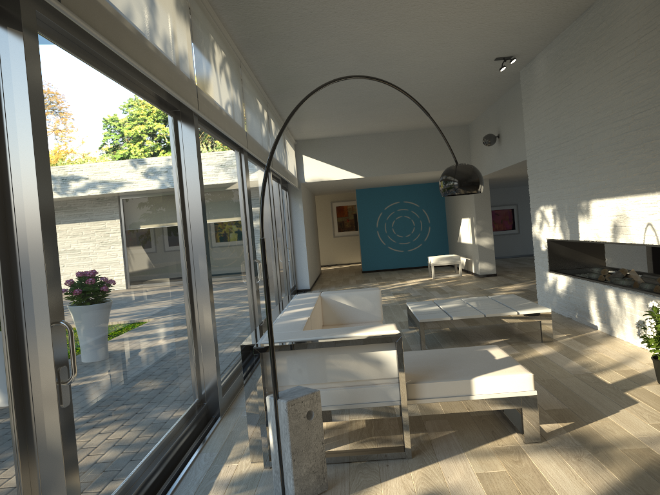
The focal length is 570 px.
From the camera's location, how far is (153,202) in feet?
10.8

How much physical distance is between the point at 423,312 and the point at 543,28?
10.2 feet

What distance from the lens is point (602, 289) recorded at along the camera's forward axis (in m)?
5.46

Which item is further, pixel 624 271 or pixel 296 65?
pixel 296 65

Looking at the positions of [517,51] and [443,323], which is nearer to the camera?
[443,323]

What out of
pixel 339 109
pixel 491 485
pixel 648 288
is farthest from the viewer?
pixel 339 109

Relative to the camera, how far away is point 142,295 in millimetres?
3003

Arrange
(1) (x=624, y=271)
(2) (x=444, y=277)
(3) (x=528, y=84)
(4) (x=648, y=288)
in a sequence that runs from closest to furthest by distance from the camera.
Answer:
(4) (x=648, y=288) → (1) (x=624, y=271) → (3) (x=528, y=84) → (2) (x=444, y=277)

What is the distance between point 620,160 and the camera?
4911mm

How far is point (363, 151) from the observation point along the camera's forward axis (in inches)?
451

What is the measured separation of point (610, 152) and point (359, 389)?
137 inches

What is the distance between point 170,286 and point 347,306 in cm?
193

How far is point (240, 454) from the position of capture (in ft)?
10.6

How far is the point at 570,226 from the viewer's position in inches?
242

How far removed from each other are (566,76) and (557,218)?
1.56m

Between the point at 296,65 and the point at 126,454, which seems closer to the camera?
the point at 126,454

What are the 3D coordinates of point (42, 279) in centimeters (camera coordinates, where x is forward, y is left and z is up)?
(200, 101, -14)

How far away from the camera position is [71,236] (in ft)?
7.53

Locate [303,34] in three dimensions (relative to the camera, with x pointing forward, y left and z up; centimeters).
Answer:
(533, 24, 192)

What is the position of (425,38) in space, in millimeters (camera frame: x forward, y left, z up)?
(5768, -966, 2030)

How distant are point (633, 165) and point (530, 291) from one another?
444 cm

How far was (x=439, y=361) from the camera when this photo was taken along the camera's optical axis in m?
3.43

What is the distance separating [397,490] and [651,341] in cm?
218
